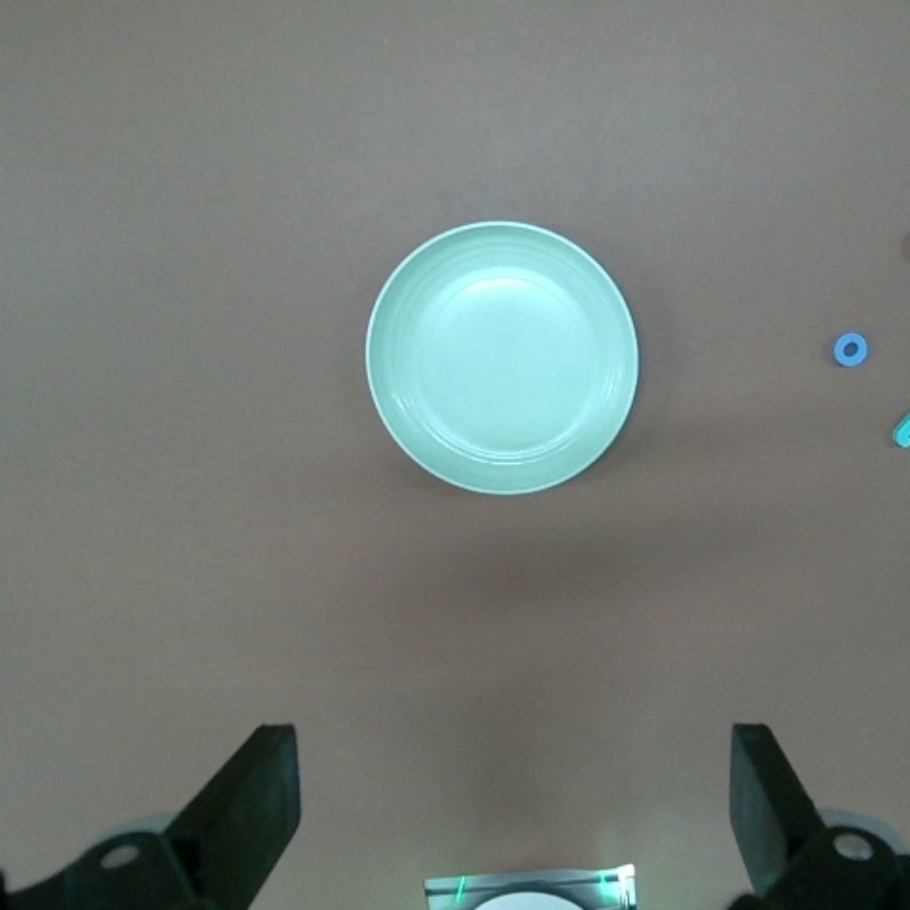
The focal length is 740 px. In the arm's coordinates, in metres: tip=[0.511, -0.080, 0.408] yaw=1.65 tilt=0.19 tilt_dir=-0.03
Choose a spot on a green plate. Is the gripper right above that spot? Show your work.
Green plate: pixel (501, 330)
Going straight down, the gripper lands at: (560, 395)
Offset right in the image ~ -0.043 m
Offset up in the image ~ 0.049 m
Image right, in the arm's axes = (cos(yaw), sin(yaw)) = (cos(1.65), sin(1.65)) = (-0.079, 0.997)
Image up, in the arm's axes = (-sin(yaw), cos(yaw)) = (-0.997, -0.079)
Move = offset right * image right + offset up * image up = -0.043 * (-0.079, 0.997) + 0.049 * (-0.997, -0.079) = (-0.045, -0.047) m
Goal = tip + move = (0.511, -0.080) + (-0.045, -0.047) = (0.466, -0.127) m
Distance to move = sqrt((-0.045)**2 + (-0.047)**2) = 0.065 m
Lined up (within 0.02 m)? 0.065 >= 0.02, so no
